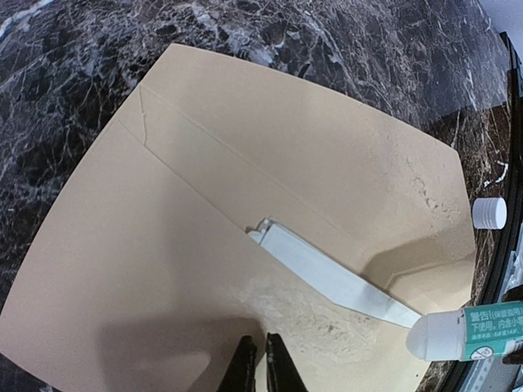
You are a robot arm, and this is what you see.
Query: can u tell if the white cap at (x=489, y=213) is left or right of gripper
Return JSON.
Result: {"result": "right"}
Query: What is the forward (approach-axis) distance from the jaw tips to the white cap at (x=489, y=213) in cm? Return JSON.
Result: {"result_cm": 7.4}
Query: How much up-down offset separates the white cap at (x=489, y=213) from the TCP's approach line in the tool frame in cm? Return JSON. Use signs: + is down.
Result: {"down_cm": -1.4}
